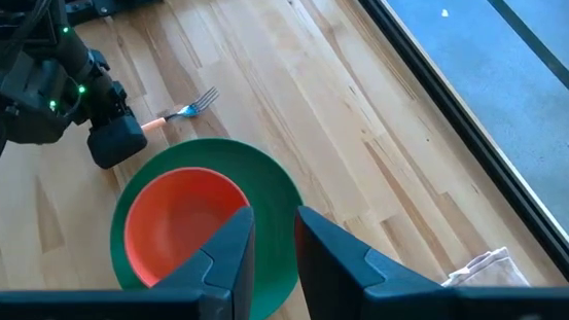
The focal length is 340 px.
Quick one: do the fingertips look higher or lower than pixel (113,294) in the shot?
Higher.
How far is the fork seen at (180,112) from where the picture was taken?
Around 523 millimeters.
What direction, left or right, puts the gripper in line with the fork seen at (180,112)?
Left!
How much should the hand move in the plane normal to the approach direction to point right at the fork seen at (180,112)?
Left 114 millimeters; down 53 millimeters.
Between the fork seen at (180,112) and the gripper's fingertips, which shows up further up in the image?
The fork seen at (180,112).
